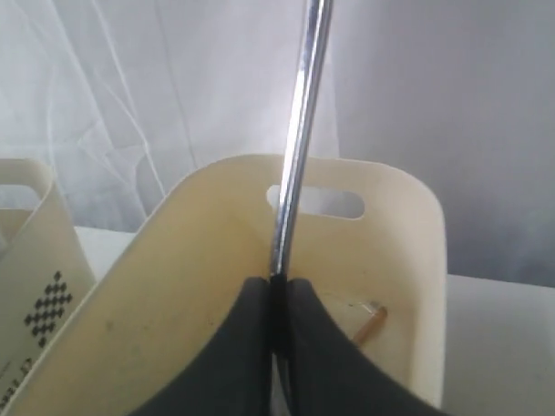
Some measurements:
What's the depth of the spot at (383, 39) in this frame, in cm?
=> 33.3 cm.
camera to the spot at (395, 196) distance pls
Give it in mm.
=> 314 mm.
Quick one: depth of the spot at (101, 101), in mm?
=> 451 mm.
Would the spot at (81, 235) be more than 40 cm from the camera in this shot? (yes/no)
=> Yes.
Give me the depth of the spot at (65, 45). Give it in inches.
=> 16.4 in.
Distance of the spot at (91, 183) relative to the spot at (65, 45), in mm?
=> 174 mm.
